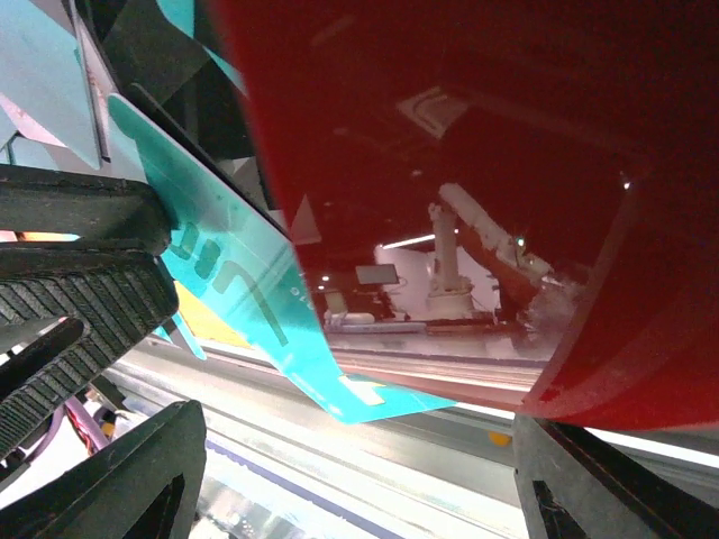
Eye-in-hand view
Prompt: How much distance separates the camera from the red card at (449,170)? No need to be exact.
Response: Approx. 0.05 metres.

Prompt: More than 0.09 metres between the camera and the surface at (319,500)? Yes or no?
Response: Yes.

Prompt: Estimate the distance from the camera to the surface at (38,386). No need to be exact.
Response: Approx. 0.08 metres.

